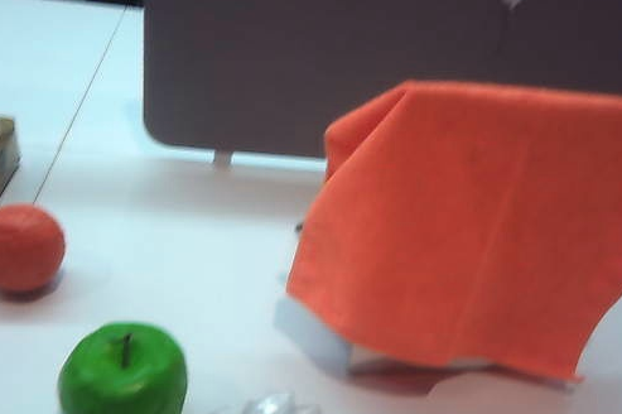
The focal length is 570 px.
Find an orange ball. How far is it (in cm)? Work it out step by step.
Position in the image: (18, 240)
Edge pixels: (3, 289), (31, 204)
Size in the image = √((31 − 3)² + (289 − 204)²) = 89 px
Real size ≈ 7.2 cm
Depth = focal length × real size / size in the image = 570 × 7.2 / 89 = 46.1 cm
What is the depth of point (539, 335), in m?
0.470
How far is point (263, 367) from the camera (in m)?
0.458
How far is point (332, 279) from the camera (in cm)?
43.1
